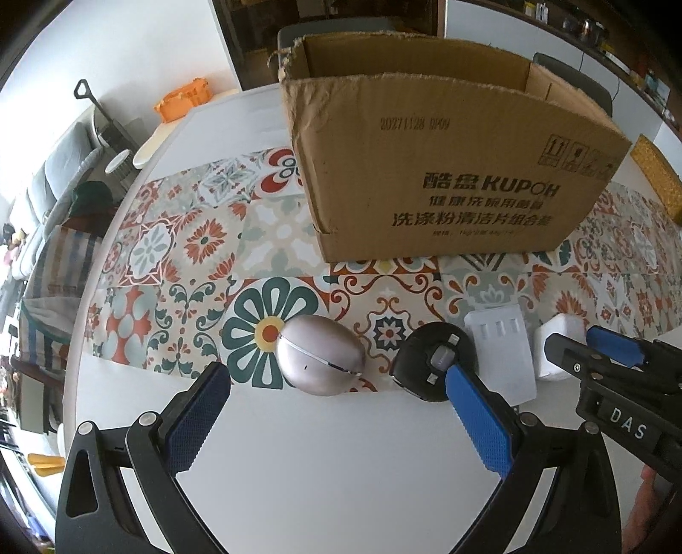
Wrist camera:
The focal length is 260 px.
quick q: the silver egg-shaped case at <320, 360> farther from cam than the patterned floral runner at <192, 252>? Nope.
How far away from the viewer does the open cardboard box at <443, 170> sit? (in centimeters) Around 12.2 cm.
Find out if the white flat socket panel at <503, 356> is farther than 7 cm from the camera Yep.
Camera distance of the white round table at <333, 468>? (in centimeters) 15.2 cm, roughly.
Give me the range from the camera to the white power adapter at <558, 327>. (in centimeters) Approximately 13.5 cm.
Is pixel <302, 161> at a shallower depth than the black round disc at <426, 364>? Yep.
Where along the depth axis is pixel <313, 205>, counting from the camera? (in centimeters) Maybe 15.0 cm.
